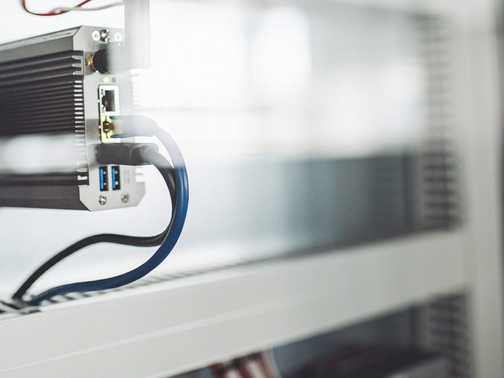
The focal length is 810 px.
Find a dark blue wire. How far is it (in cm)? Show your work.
Location: (157, 253)
Edges: (37, 304), (187, 173)
Apparent size = sqrt((187 - 37)^2 + (304 - 173)^2) = 199 px
Physical size: about 10.6 cm
Distance from the camera = focal length * physical size / apparent size = 810 * 10.6 / 199 = 43.1 cm
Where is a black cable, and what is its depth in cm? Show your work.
Location: (108, 235)
Edges: (12, 295), (174, 195)
Apparent size = sqrt((174 - 12)^2 + (295 - 195)^2) = 190 px
Physical size: about 10.6 cm
Distance from the camera = focal length * physical size / apparent size = 810 * 10.6 / 190 = 45.2 cm
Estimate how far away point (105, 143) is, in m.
0.437
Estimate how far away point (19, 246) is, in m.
0.483
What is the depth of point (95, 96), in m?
0.440
